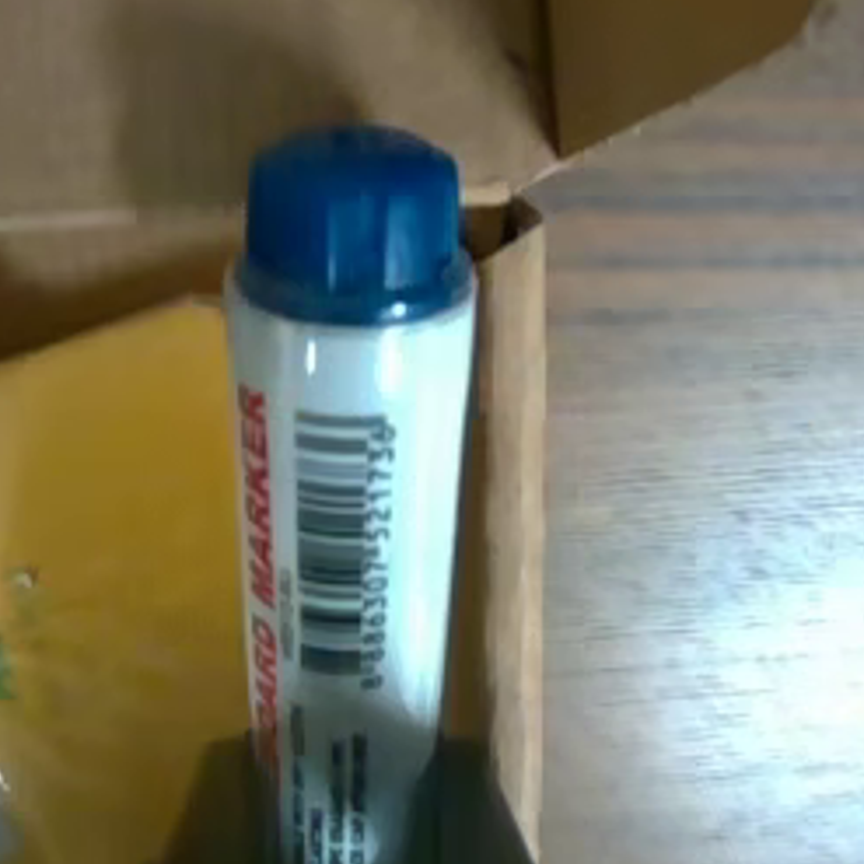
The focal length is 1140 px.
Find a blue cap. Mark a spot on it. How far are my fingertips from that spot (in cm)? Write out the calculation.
Where the fingertips would meet: at (347, 791), depth ~ 9.5 cm
Blue cap: at (355, 260), depth ~ 6.9 cm
Ahead = object depth - fingertip depth = 6.9 - 9.5 = -2.6 cm
Right of the fingertips ~ 0.0 cm
Down from the fingertips ~ -4.2 cm
Straight-line distance = sqrt(ahead**2 + right**2 + down**2) = sqrt((-2.6)**2 + 0.0**2 + (-4.2)**2) = 4.9 cm
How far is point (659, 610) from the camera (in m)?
0.205
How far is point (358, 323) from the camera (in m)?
0.069
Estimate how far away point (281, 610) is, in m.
0.078
